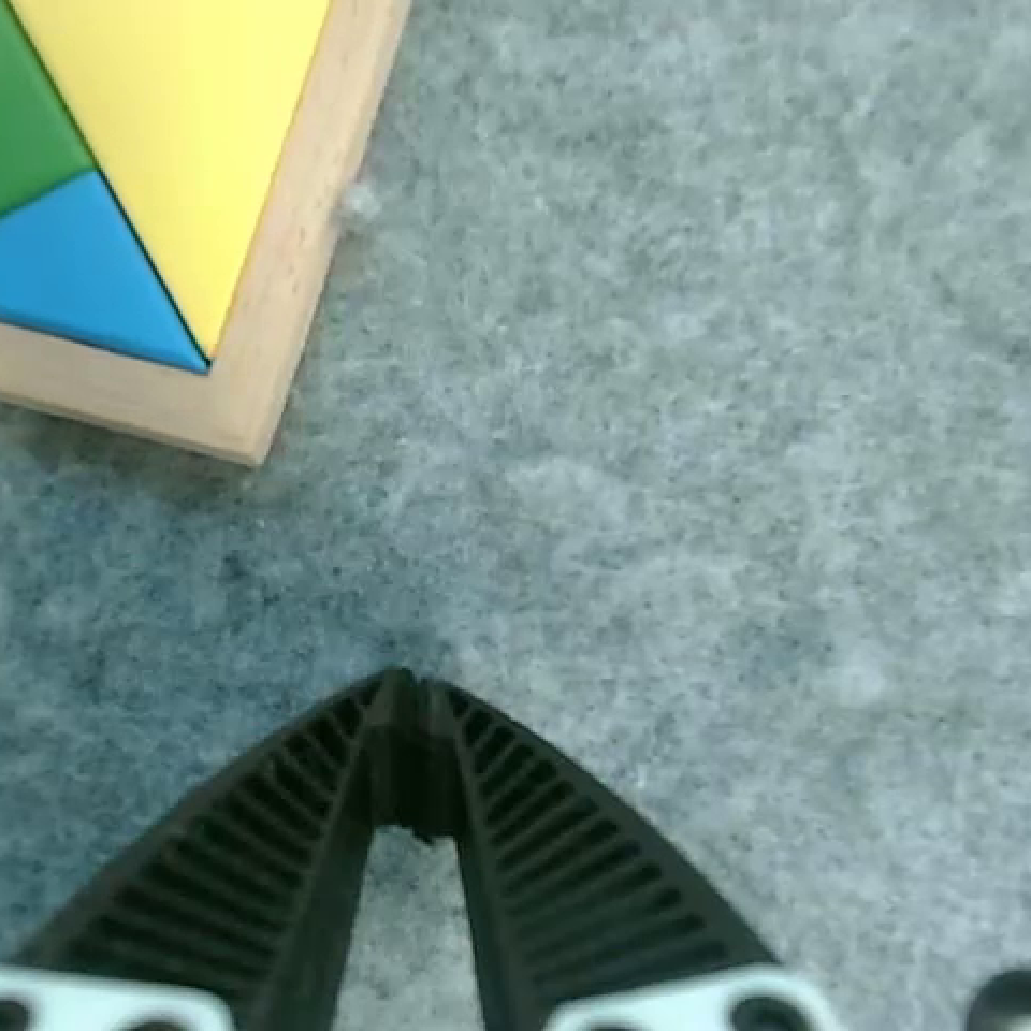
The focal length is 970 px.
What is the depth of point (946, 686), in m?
0.133
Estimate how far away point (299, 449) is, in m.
0.137
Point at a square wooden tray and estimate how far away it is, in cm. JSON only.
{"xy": [222, 413], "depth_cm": 13.0}
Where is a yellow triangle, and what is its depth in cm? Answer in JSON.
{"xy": [183, 86], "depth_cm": 13.6}
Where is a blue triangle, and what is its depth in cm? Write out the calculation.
Position in the image: (59, 267)
Opposite edges: (44, 330), (86, 172)
Span in the image = sqrt((86 - 44)^2 + (330 - 172)^2) = 163 px
Physical span ≈ 2.3 cm
Distance = focal length * physical span / span in the image = 970 * 2.3 / 163 = 13.7 cm
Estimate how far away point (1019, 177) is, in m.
0.147
